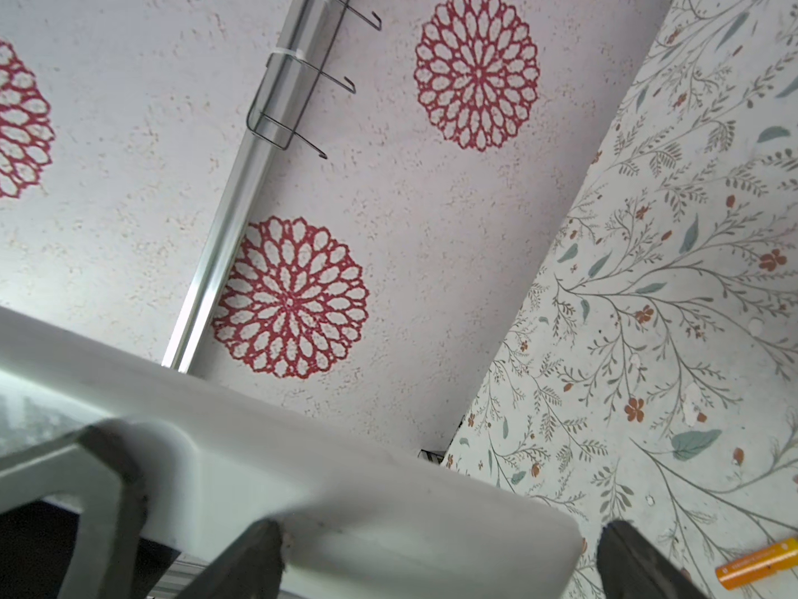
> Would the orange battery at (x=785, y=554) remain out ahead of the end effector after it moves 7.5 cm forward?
no
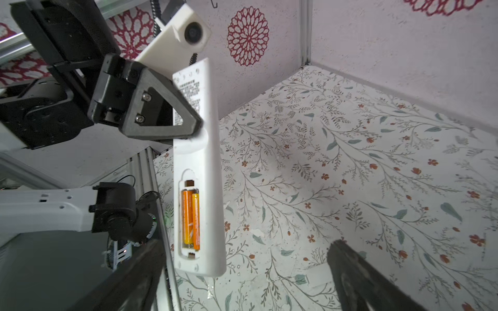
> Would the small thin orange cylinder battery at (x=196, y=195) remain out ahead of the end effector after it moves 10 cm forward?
no
